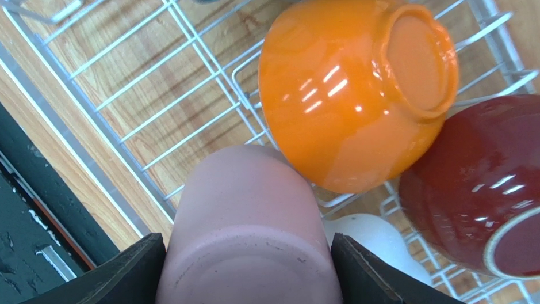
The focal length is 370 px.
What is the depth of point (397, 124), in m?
0.18
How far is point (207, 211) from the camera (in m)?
0.13
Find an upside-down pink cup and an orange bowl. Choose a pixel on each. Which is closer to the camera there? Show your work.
Upside-down pink cup: at (251, 269), depth ≈ 11.1 cm
Orange bowl: at (349, 87), depth ≈ 17.3 cm
Depths: 11.1 < 17.3
Answer: upside-down pink cup
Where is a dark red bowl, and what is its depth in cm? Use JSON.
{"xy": [510, 182], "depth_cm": 19.2}
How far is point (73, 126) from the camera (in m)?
0.31
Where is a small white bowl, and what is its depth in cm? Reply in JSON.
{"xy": [378, 239], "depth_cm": 22.8}
